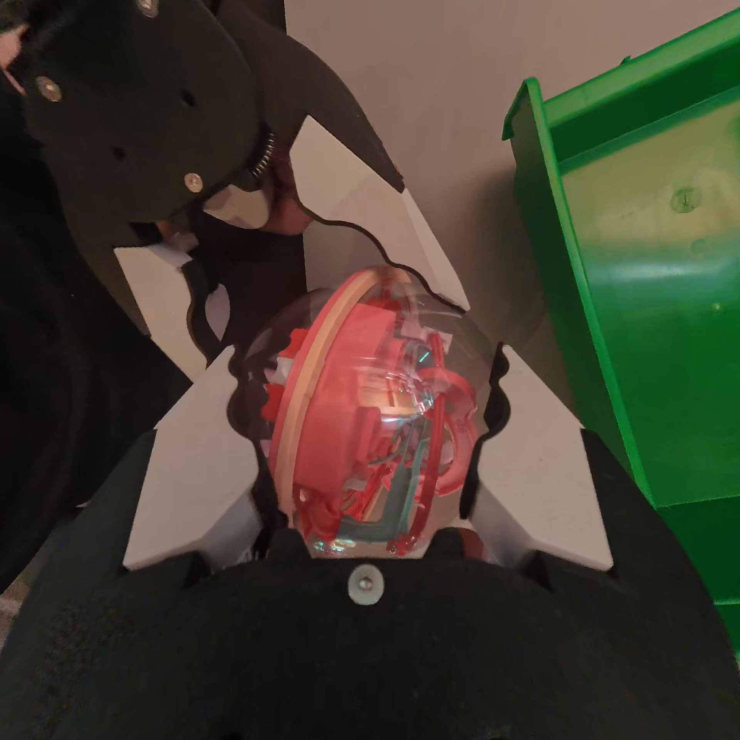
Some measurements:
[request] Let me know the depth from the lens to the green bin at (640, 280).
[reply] 216mm.
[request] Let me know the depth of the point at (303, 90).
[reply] 100mm.
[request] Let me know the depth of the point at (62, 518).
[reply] 292mm.
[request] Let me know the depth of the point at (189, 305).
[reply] 137mm.
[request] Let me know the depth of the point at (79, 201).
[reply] 114mm.
